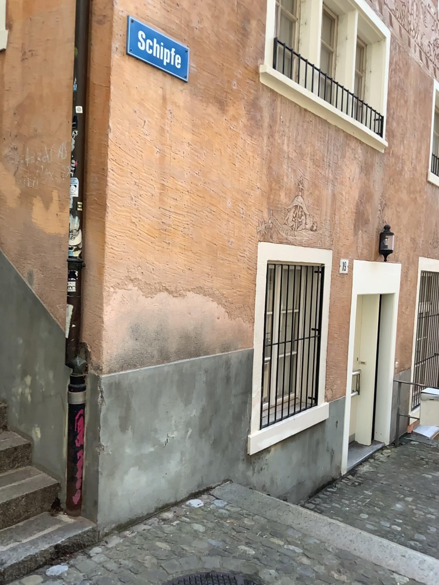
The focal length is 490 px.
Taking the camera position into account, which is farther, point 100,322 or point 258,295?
point 258,295

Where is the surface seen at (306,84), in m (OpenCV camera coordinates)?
(0.78, -1.87, 4.44)

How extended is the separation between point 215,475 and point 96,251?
197 cm

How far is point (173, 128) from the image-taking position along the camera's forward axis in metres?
3.09

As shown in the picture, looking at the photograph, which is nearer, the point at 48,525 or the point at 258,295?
the point at 48,525

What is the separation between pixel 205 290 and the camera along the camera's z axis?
3.47 meters

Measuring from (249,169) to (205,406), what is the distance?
1.82 m

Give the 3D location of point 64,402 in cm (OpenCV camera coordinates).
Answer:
(-95, 67, 296)

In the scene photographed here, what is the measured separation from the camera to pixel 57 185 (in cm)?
297

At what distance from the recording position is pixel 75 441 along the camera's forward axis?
2.84 metres

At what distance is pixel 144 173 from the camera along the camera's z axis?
2898 millimetres

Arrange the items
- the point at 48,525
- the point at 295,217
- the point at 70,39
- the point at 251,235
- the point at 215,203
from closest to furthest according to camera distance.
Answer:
1. the point at 48,525
2. the point at 70,39
3. the point at 215,203
4. the point at 251,235
5. the point at 295,217

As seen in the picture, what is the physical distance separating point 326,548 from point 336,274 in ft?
9.10

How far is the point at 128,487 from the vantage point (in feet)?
9.73

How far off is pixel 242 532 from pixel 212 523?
20 centimetres

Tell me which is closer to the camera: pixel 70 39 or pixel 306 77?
pixel 70 39

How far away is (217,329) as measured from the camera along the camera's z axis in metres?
3.61

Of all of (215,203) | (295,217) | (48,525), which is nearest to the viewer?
(48,525)

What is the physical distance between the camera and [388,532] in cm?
436

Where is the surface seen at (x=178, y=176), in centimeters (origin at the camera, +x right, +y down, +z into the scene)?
(-27, -74, 315)

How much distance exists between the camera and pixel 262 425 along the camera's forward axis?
13.9ft

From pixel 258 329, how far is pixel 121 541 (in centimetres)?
187

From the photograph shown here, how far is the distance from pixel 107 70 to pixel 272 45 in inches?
67.8
